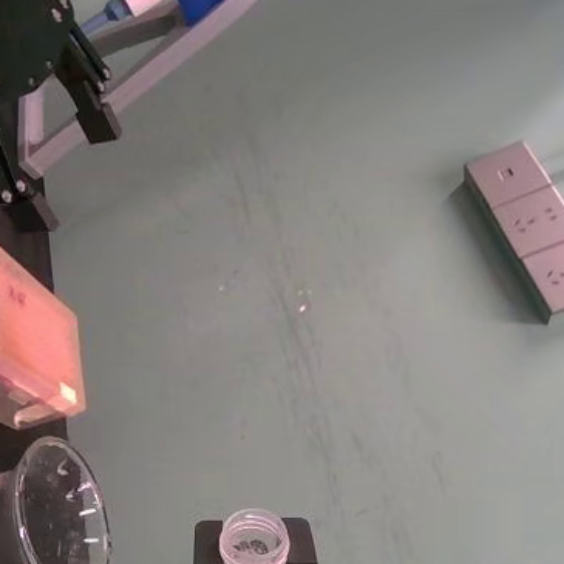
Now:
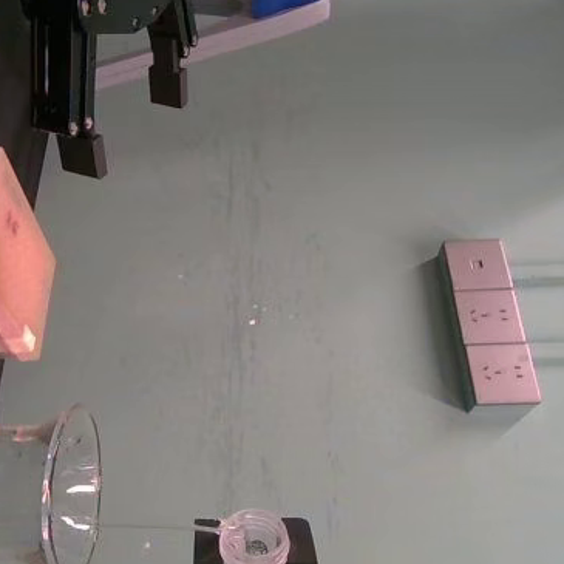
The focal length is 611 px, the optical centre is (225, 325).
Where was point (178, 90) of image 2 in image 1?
[108, 124]
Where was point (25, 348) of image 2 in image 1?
[68, 403]
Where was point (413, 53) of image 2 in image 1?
out of view
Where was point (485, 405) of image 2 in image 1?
[562, 311]
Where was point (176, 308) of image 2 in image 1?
[227, 319]
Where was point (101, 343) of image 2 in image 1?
[168, 376]
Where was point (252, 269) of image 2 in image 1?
[286, 258]
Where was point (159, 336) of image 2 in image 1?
[219, 350]
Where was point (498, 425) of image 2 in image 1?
out of view
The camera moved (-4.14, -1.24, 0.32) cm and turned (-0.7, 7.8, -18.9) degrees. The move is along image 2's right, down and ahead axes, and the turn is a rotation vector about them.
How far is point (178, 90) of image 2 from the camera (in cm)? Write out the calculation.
In image 1: (108, 124)
Lens distortion: small
Without the rotation = (108, 124) rotated by (0.7, -7.8, 18.9) degrees = (96, 68)
Shift in x = 96 - 178 = -82 px
Pixels from centre = 96 - 225 = -129 px
Depth = (focal length * move right - pixels from centre * move ahead) / shift = (611 * (-4.14) - (-129) * 0.32) / (-82) = (-2529.54 - (-41.28)) / (-82) = -2488.26 / (-82) = 30.3 cm
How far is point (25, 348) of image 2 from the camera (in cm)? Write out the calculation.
In image 1: (68, 403)
Lens distortion: small
Without the rotation = (68, 403) rotated by (0.7, -7.8, 18.9) degrees = (-40, 327)
Shift in x = -40 - 25 = -65 px
Pixels from centre = -40 - 225 = -265 px
Depth = (focal length * move right - pixels from centre * move ahead) / shift = (611 * (-4.14) - (-265) * 0.32) / (-65) = (-2529.54 - (-84.8)) / (-65) = -2444.74 / (-65) = 37.6 cm
